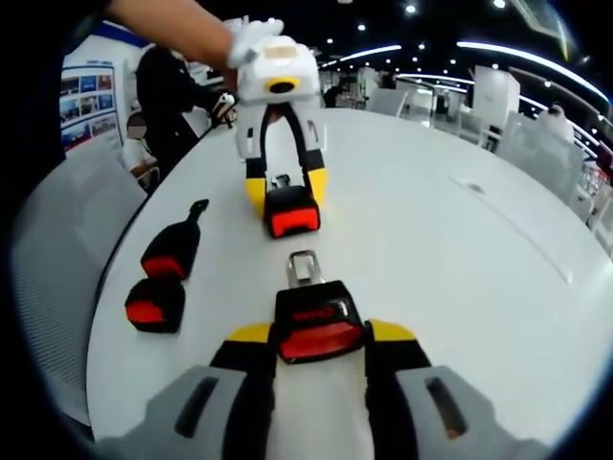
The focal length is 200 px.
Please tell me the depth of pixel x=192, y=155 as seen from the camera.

56 centimetres

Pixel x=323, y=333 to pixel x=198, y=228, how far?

18 centimetres

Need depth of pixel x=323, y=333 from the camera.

9 centimetres

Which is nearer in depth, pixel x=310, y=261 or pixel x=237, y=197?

Pixel x=310, y=261

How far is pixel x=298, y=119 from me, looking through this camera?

18 centimetres

